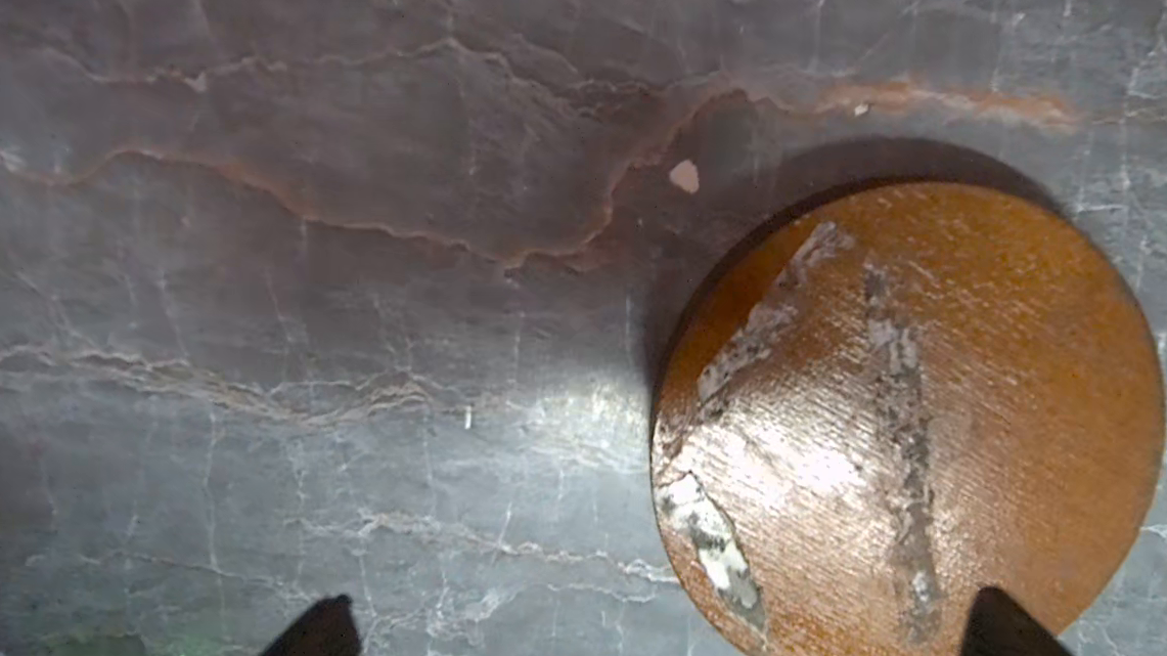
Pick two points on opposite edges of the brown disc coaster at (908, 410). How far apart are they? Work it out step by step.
Real size ≈ 10.9 cm
Opposite edges: (671, 561), (1139, 311)
Apparent size = √((1139 − 671)² + (561 − 311)²) = 531 px
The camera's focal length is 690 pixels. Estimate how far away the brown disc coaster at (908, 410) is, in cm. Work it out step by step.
Depth = focal length × real size ÷ apparent size = 690 × 10.9 ÷ 531 = 14.2 cm
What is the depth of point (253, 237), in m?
0.141
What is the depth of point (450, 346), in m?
0.148
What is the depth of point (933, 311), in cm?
14.1
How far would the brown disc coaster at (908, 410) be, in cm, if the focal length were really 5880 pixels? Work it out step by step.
Depth = focal length × real size ÷ apparent size = 5880 × 10.9 ÷ 531 = 120.7 cm
